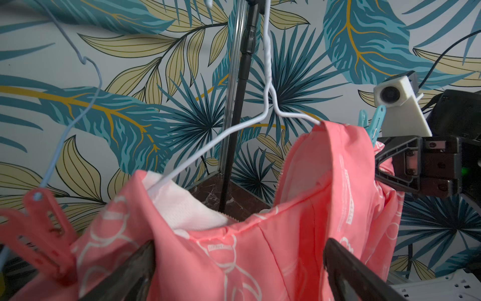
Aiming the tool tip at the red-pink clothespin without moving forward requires 109 millimetres left and 7 millimetres down.
